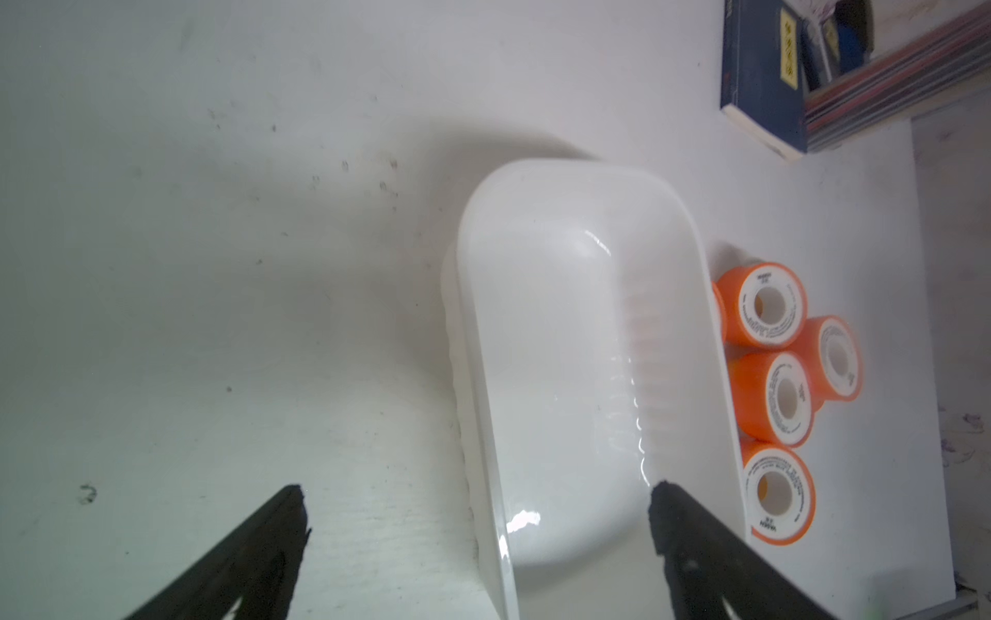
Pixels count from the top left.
need to line the fingers up with the orange sealing tape spool near column 765, row 300, which way, left or right? Reply in plain English. Right!
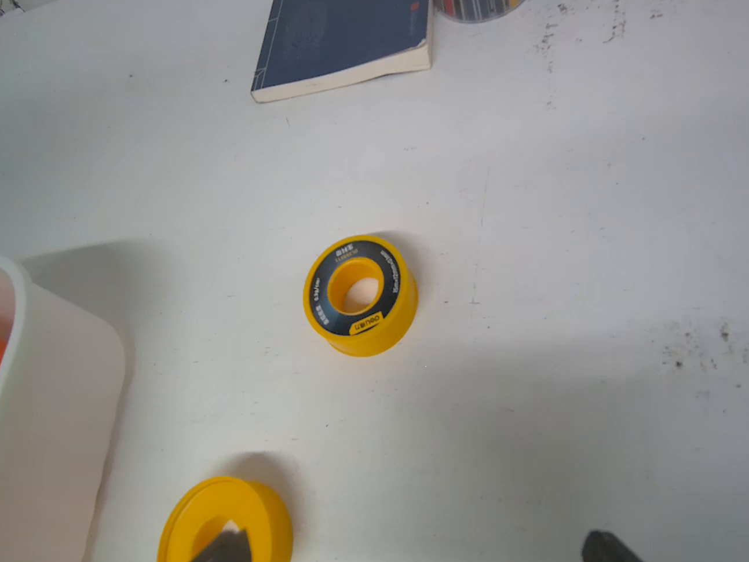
need to line the fingers up with the dark blue book near column 343, row 35, which way, left or right? Reply in plain English. Left!
